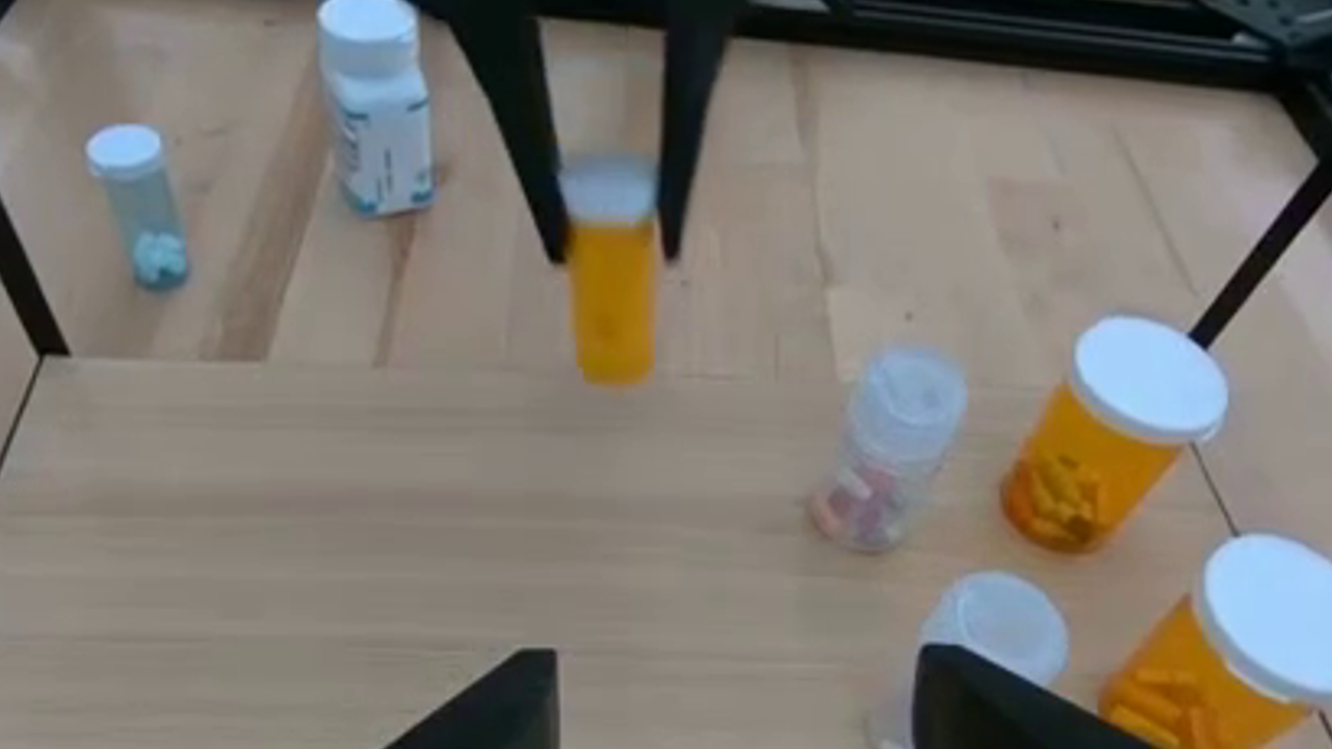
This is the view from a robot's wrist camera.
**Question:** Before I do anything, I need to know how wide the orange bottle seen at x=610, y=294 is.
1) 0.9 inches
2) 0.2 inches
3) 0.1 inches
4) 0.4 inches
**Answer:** 1) 0.9 inches

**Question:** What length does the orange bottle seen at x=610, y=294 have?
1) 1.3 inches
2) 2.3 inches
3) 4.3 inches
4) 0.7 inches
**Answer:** 2) 2.3 inches

